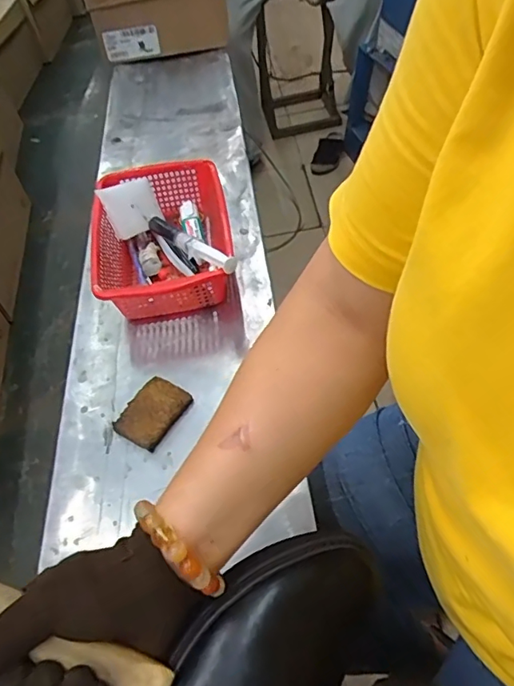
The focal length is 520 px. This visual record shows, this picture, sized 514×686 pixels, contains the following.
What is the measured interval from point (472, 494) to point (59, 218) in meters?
0.701

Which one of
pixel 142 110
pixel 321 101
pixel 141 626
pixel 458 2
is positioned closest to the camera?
pixel 458 2

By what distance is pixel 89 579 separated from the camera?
0.926 ft

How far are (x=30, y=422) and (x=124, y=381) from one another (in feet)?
0.346

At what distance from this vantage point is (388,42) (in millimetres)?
1604

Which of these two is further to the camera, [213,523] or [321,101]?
[321,101]

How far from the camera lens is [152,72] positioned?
39.57 inches

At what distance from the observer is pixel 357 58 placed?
5.873 ft

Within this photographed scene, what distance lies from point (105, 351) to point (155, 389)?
87 millimetres

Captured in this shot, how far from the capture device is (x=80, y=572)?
0.289 meters

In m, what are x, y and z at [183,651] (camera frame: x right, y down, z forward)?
(-0.042, 0.177, 0.299)

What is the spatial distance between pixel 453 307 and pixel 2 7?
114.6cm

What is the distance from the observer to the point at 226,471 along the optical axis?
30.0 centimetres

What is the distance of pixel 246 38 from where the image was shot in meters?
1.749

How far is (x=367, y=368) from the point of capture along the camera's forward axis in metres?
0.314

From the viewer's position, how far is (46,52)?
1122 mm

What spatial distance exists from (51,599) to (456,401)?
0.752 feet

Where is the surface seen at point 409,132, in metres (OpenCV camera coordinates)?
(0.068, -0.094, 0.234)

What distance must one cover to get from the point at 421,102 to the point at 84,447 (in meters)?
0.403

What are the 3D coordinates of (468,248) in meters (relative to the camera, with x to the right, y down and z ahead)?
(0.080, -0.036, 0.199)

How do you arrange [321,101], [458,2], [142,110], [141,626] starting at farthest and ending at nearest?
[321,101], [142,110], [141,626], [458,2]

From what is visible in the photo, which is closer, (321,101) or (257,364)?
(257,364)
